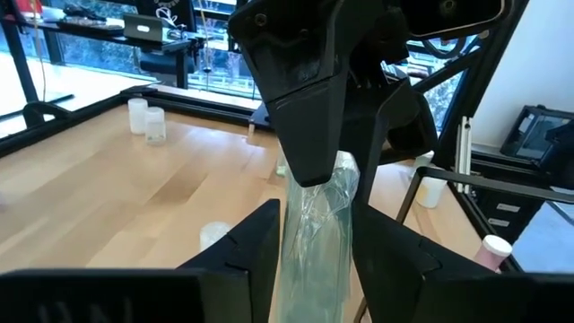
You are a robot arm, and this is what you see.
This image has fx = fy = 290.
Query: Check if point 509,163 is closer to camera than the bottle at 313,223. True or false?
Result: False.
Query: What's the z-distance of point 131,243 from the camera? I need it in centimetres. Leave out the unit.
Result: 32.6
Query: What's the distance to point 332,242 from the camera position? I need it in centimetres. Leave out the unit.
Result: 9.6
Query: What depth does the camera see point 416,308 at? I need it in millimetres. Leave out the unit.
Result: 60
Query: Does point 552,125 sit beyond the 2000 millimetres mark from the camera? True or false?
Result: True.
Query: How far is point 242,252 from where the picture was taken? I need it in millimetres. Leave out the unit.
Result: 66
